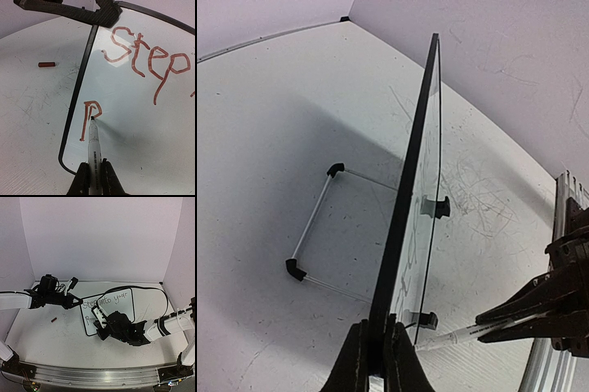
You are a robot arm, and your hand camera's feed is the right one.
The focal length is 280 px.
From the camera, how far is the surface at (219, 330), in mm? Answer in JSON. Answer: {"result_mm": 204}
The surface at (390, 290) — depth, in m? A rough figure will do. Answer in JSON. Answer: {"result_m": 0.09}
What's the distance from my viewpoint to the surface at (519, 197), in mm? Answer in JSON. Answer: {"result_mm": 521}
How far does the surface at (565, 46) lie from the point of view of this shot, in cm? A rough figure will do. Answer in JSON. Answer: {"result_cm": 49}
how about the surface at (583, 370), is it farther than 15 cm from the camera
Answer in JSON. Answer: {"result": true}
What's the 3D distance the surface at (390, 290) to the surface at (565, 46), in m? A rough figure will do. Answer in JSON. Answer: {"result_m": 0.67}
